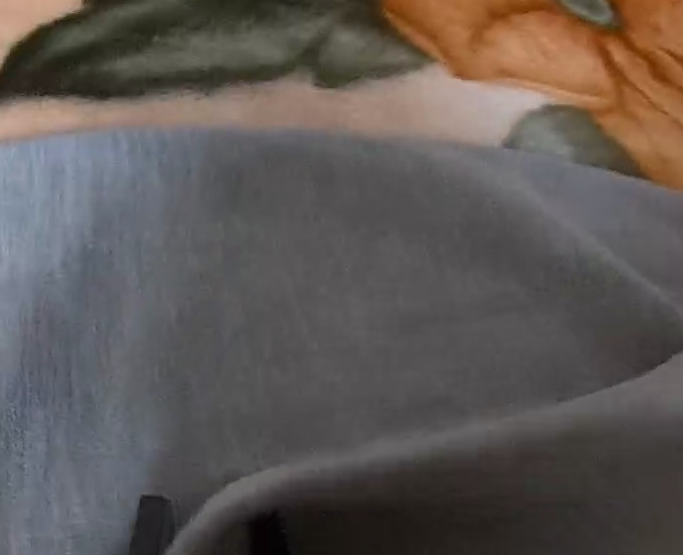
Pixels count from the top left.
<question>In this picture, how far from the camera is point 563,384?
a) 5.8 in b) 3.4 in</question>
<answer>a)</answer>
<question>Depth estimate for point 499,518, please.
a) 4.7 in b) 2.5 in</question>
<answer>a)</answer>
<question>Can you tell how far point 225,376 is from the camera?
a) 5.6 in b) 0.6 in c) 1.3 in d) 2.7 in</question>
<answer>a)</answer>
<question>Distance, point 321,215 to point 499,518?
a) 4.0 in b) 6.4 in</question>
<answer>a)</answer>
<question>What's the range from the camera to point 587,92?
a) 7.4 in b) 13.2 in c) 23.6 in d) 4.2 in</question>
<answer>b)</answer>
